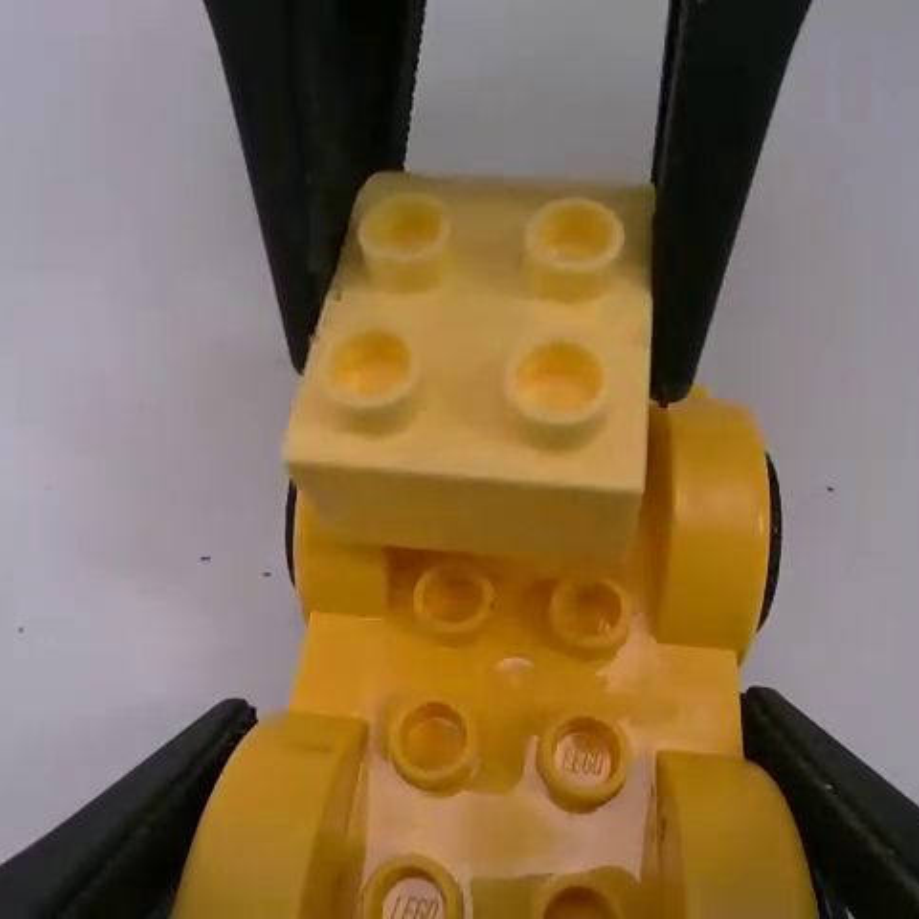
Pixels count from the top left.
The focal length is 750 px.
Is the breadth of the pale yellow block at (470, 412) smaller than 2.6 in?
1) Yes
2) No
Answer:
1
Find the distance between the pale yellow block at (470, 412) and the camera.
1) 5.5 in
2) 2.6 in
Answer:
2
